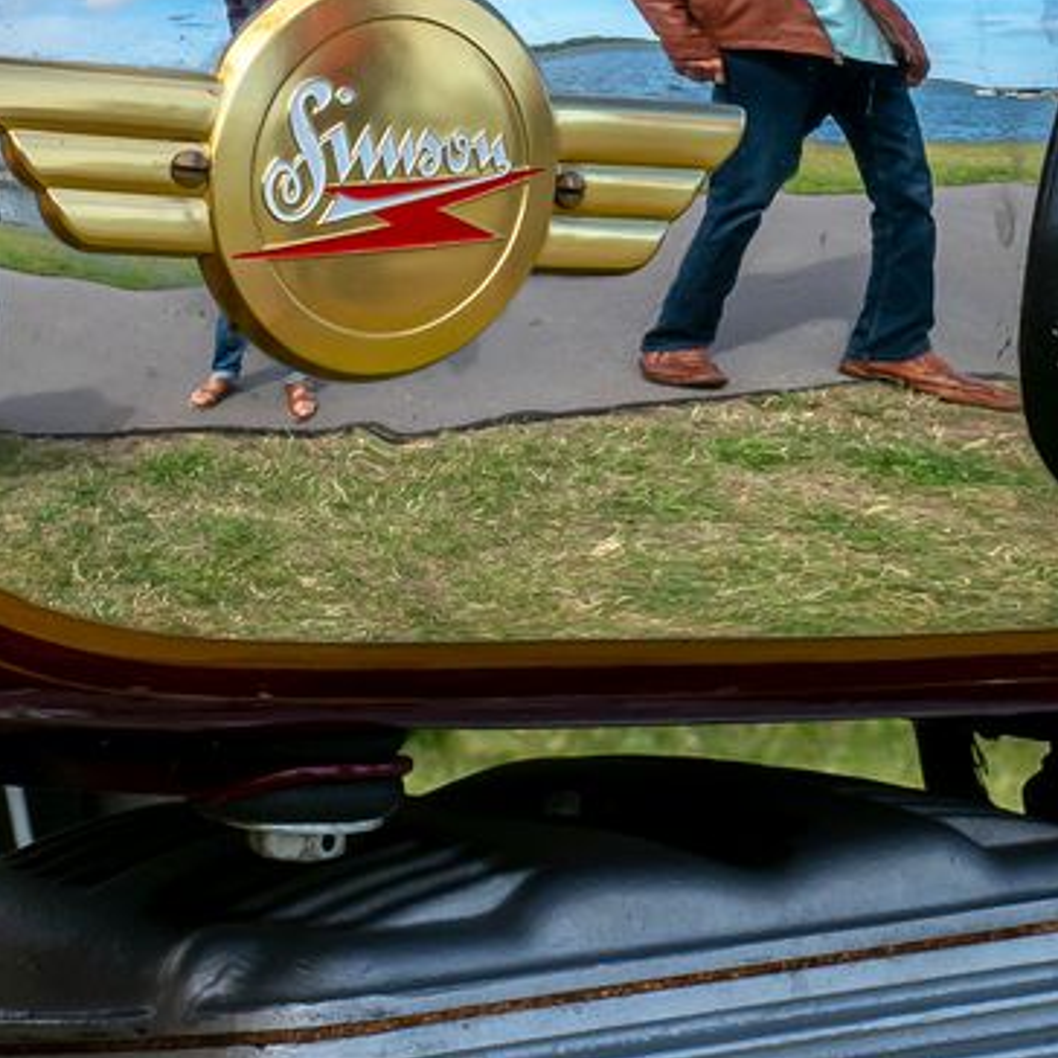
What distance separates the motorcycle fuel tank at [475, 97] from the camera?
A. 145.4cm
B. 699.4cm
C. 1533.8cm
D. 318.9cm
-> A
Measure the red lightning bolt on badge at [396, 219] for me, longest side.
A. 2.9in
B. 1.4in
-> A
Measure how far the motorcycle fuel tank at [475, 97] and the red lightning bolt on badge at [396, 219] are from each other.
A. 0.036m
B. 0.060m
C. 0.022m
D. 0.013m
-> A
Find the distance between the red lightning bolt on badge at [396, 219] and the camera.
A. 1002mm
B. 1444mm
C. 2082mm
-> B
